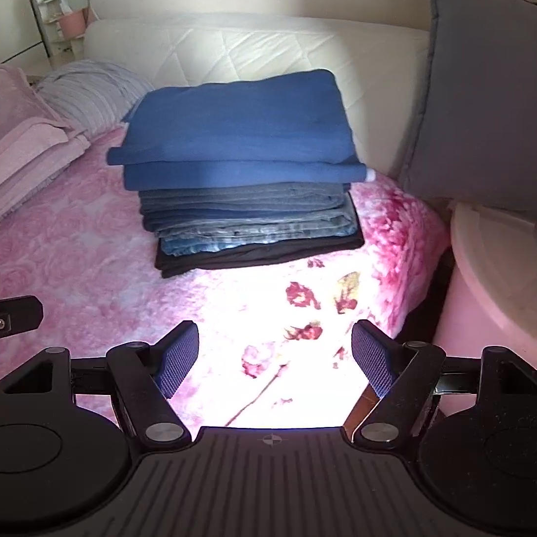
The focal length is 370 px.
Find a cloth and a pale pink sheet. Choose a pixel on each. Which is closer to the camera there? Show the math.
Cloth: at (282, 251), depth ≈ 58.8 cm
Pale pink sheet: at (273, 362), depth ≈ 51.0 cm
Depths: 51.0 < 58.8
Closer to the camera: pale pink sheet
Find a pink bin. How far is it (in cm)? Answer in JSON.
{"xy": [517, 285], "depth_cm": 47.1}
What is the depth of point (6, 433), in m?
0.047
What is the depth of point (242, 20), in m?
0.884
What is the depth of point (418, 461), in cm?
4.9
